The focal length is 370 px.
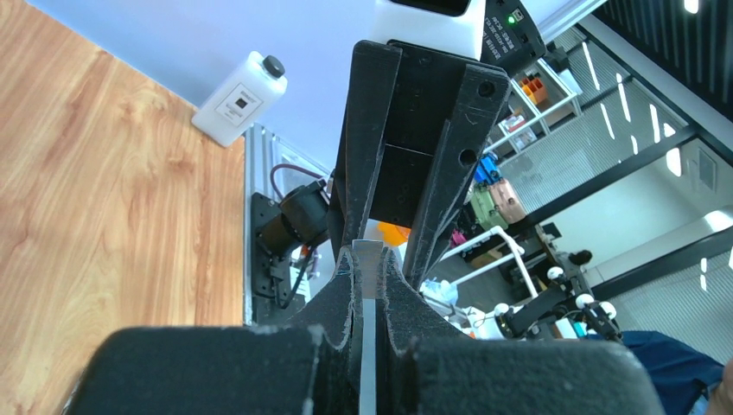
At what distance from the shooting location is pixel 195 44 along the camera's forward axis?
64.4 centimetres

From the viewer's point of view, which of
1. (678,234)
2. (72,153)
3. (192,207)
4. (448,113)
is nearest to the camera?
(448,113)

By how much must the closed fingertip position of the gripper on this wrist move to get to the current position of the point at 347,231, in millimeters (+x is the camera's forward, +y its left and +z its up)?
(21, 10, 8)

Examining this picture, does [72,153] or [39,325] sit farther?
[72,153]

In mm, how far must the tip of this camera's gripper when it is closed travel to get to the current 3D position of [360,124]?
64

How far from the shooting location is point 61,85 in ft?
1.55

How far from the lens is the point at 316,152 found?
0.91 m

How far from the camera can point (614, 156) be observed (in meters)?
3.95

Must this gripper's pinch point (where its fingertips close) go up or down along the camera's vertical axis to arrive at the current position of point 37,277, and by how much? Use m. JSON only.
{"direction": "down", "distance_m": 0.044}

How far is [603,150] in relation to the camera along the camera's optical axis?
4.01m

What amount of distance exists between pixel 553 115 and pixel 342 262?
4.84m

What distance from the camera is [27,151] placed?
1.305 feet

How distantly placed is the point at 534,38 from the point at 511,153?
444.9 centimetres

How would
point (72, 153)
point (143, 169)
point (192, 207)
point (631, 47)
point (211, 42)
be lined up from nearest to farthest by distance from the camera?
point (72, 153) → point (143, 169) → point (192, 207) → point (211, 42) → point (631, 47)

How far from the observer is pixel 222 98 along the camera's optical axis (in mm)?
603

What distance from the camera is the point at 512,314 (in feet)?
3.70

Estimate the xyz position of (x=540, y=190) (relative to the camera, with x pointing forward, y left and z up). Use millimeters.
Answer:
(4217, -1898, 233)

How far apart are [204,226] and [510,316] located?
3.060 feet

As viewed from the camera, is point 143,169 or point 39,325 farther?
point 143,169

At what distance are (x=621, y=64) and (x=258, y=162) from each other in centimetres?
481.6

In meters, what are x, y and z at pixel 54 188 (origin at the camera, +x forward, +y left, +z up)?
(0.400, 0.346, 0.025)

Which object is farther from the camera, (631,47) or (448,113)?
(631,47)

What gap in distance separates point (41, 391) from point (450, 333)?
1.283 feet

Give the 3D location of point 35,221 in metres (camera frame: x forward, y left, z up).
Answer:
(0.369, 0.337, -0.011)

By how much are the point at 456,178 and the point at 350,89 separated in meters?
0.07

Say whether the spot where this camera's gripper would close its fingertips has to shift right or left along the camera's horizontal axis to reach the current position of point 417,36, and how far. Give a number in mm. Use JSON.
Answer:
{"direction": "right", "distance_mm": 23}

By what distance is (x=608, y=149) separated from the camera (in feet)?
13.10
